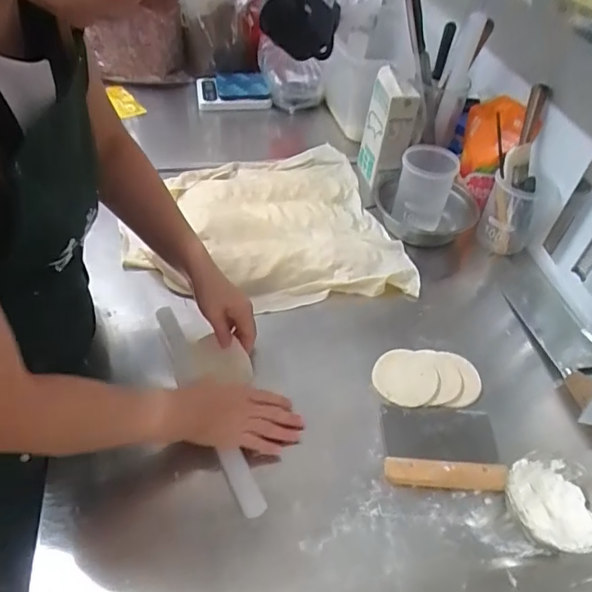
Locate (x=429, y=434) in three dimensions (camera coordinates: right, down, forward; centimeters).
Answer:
(17.2, 17.8, 66.2)

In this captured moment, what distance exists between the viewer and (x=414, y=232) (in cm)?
91.9

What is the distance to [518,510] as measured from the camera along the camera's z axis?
57.4 centimetres

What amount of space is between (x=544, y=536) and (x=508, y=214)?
544 millimetres

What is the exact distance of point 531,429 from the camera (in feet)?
2.92

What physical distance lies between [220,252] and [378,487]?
16.90 inches

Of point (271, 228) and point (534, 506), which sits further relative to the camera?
point (271, 228)

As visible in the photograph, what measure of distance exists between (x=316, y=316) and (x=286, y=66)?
2.177ft

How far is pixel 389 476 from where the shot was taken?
0.62m

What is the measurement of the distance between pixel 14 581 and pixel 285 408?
484 millimetres

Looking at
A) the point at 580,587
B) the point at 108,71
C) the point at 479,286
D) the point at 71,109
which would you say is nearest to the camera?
the point at 71,109

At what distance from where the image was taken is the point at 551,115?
858 mm

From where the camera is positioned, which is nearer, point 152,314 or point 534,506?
point 534,506

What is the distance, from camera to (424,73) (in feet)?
3.01

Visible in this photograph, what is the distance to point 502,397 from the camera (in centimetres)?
95.4

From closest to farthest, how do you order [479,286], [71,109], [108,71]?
[71,109] < [479,286] < [108,71]

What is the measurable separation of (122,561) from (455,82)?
90.6cm

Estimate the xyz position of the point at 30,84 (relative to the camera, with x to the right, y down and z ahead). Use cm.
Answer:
(-20.2, -16.1, 39.2)

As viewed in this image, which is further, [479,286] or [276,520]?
[479,286]

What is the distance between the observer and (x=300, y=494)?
639 mm

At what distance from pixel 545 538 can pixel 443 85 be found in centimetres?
76.7

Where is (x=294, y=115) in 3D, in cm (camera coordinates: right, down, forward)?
(-0.2, -43.0, 122.3)

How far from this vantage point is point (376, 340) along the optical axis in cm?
79.5
